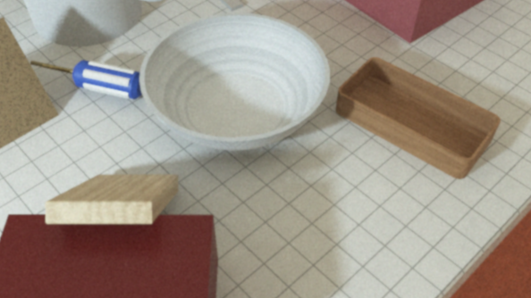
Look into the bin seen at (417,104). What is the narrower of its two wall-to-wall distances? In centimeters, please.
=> 4
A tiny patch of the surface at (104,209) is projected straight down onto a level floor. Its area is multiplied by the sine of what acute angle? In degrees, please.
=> 44
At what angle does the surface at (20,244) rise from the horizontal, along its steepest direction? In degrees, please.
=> 0
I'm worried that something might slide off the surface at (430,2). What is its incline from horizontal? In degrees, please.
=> 90
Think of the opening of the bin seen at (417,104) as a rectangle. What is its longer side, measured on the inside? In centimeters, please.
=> 9
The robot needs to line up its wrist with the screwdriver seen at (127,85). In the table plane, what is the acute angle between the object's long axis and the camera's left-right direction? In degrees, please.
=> 17
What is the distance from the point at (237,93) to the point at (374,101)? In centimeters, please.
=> 9
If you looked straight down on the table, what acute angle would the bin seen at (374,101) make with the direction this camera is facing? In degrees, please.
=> 52
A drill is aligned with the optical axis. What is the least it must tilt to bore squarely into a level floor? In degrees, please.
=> 40
